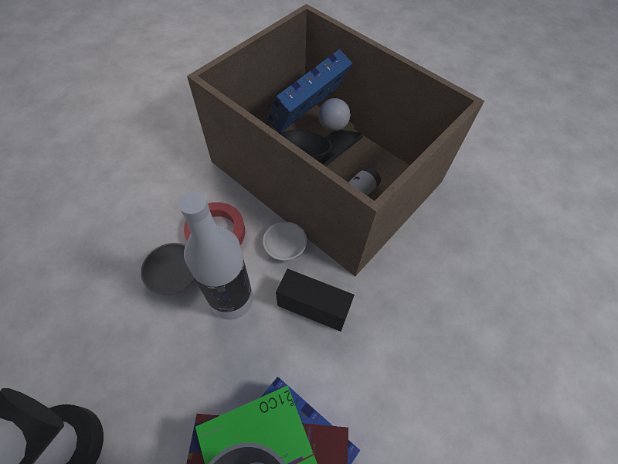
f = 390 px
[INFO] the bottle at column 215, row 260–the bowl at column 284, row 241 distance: 0.260 m
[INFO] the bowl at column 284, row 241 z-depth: 0.747 m
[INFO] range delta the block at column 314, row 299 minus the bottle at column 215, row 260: 0.126 m
